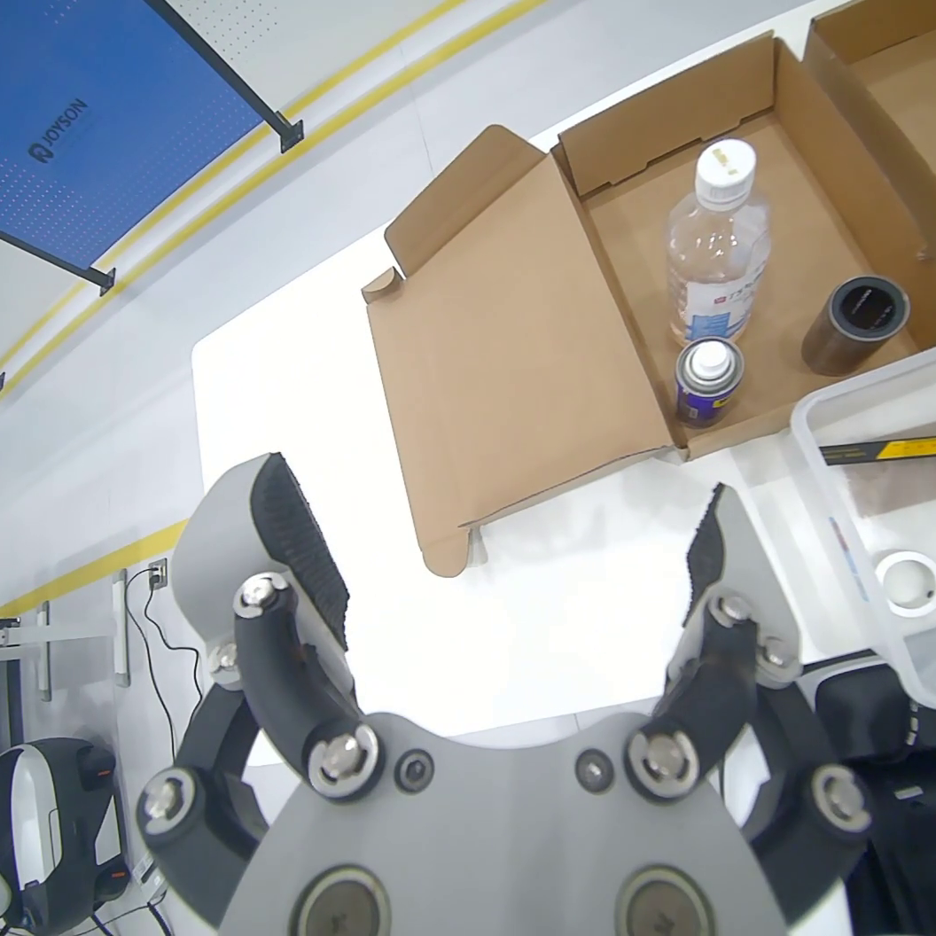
How far is the small spray can at (709, 369) to the dark cylinder at (866, 310)?
a) 37.9 cm
b) 14.0 cm
c) 23.0 cm
d) 62.3 cm
b) 14.0 cm
Judging by the image, how wide do you think the dark cylinder is?
a) 9.2 cm
b) 4.9 cm
b) 4.9 cm
From the camera's point of view, is the brown cardboard box at (527, 349) or the dark cylinder farther away?
a) the brown cardboard box
b) the dark cylinder
a) the brown cardboard box
